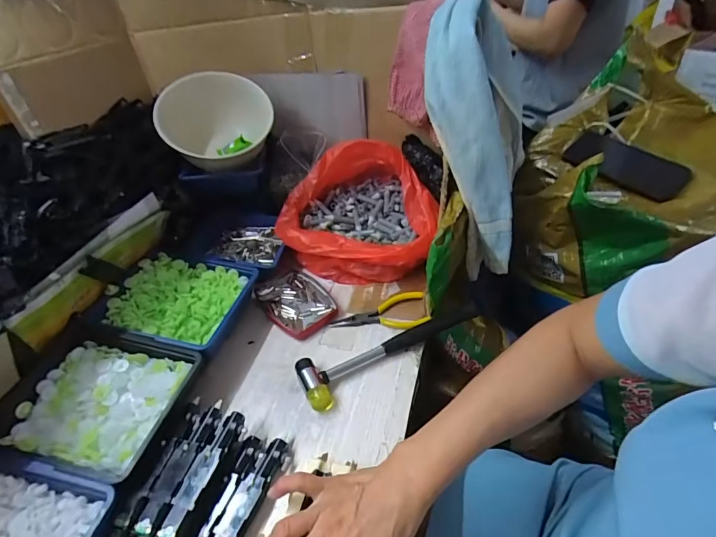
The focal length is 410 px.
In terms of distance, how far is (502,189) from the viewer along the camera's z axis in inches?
21.20

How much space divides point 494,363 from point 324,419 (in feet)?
0.622

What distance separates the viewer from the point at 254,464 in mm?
404

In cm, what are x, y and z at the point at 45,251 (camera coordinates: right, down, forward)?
(-34.1, -1.9, 45.1)

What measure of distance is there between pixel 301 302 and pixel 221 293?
4.24 inches

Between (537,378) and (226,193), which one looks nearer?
(537,378)

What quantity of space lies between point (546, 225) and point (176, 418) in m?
0.529

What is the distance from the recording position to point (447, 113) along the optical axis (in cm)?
48.7

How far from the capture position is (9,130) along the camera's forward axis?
1.982ft

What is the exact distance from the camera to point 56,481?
0.361 m

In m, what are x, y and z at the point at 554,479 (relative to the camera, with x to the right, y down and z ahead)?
(0.218, 0.235, 0.459)

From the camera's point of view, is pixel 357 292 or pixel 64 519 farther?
pixel 357 292

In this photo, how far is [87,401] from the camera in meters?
0.431

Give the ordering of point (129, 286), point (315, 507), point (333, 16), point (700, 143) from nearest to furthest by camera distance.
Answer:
1. point (315, 507)
2. point (129, 286)
3. point (333, 16)
4. point (700, 143)

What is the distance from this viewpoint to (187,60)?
755 mm

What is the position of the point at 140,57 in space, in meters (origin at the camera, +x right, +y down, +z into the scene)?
(-0.389, -0.377, 0.737)

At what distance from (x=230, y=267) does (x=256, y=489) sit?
0.952 ft

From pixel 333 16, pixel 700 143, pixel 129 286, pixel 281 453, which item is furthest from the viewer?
pixel 700 143

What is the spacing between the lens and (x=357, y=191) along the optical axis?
2.276ft

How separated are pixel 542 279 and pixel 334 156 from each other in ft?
1.246

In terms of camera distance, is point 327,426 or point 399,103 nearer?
point 327,426

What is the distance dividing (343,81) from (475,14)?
0.247 meters

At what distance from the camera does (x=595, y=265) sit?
1.915 feet
